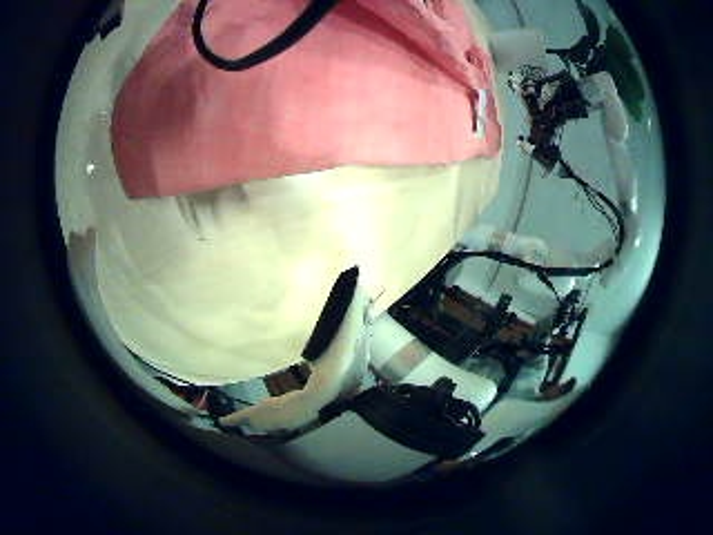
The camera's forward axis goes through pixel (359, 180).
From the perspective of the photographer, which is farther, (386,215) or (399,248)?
(399,248)

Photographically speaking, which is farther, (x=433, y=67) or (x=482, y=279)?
(x=482, y=279)

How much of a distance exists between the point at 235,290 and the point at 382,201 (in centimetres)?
17.4

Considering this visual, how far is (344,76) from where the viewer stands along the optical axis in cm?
11.4

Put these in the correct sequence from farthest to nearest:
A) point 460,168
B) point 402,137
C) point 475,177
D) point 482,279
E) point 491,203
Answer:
1. point 482,279
2. point 491,203
3. point 475,177
4. point 460,168
5. point 402,137

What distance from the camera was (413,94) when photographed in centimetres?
16.0

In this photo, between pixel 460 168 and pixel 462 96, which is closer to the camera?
pixel 462 96

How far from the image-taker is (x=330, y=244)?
160 millimetres

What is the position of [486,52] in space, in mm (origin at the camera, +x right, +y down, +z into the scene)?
(407, -409, 360)

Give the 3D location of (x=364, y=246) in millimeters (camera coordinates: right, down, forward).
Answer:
(6, 77, 189)

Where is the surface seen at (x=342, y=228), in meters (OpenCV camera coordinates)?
(-0.017, 0.048, 0.164)

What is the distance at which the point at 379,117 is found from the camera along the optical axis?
5.50 inches

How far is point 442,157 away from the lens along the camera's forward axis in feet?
0.698

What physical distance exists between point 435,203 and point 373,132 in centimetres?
19.8

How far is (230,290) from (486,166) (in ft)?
2.113

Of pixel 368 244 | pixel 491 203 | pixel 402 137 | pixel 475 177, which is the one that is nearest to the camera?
pixel 402 137

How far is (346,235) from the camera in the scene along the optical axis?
0.555 ft

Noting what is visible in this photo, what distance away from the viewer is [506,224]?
1008mm

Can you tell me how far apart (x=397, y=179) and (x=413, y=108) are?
3.26 inches

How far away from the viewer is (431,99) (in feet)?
0.586

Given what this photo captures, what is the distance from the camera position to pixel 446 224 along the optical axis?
1.082 feet

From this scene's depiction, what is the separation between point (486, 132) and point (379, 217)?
12.74 inches
